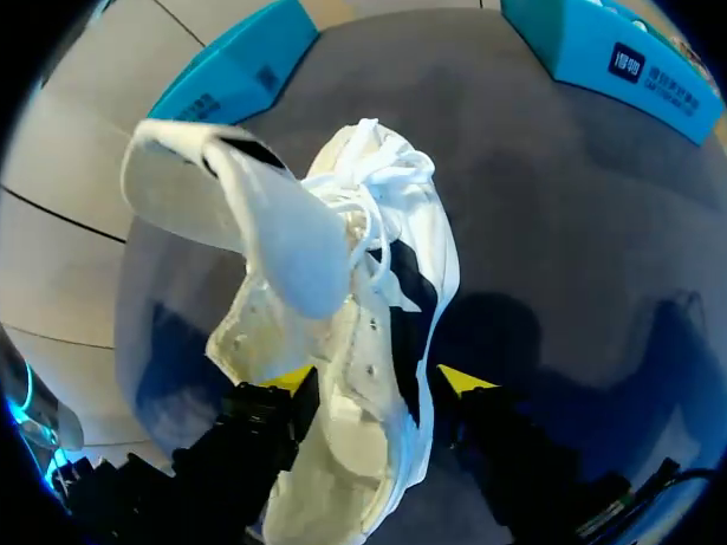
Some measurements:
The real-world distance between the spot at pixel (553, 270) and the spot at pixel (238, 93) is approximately 45 centimetres.
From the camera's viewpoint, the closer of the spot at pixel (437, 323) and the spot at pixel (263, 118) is the spot at pixel (437, 323).
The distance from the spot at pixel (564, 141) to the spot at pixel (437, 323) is 22 centimetres.
